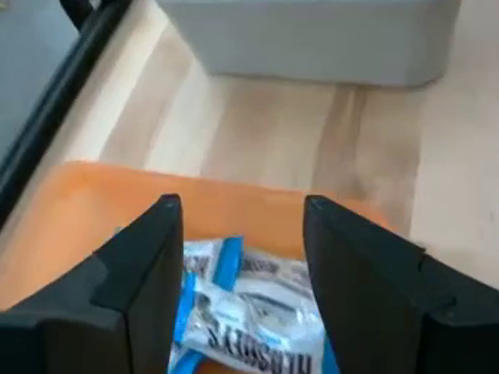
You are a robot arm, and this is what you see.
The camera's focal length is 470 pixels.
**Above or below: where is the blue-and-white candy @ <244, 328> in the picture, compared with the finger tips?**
below

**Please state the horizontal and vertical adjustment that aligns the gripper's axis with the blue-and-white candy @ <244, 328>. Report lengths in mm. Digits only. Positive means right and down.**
9, 100

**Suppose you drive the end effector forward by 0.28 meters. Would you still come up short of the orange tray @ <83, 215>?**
no

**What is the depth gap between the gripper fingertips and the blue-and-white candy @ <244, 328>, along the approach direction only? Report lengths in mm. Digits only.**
71

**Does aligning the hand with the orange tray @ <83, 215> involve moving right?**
no

